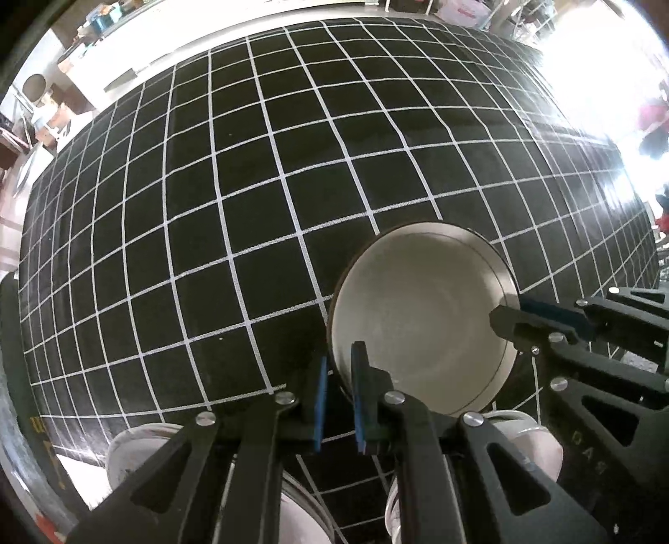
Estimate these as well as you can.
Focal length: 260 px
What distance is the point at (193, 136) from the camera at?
Somewhere near 0.18 meters.

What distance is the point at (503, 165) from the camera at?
Somewhere near 0.19 meters.

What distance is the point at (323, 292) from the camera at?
Somewhere near 0.16 meters.

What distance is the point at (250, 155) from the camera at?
Somewhere near 0.18 meters.

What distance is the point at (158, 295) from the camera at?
Somewhere near 0.16 meters.

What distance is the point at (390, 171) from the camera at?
Somewhere near 0.18 meters.

